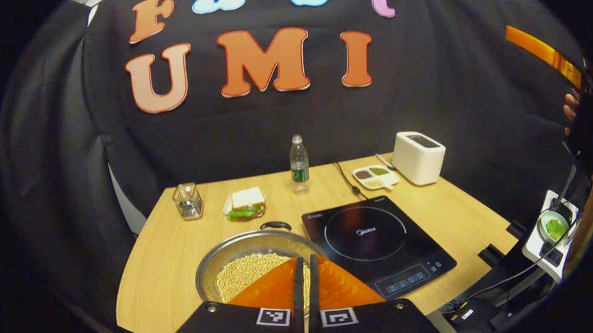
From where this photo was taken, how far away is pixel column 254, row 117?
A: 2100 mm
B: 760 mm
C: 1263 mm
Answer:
B
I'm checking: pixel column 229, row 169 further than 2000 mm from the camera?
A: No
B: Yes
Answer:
A
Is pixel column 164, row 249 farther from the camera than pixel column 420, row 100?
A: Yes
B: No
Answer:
B
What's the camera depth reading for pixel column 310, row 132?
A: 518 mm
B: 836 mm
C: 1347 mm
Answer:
B
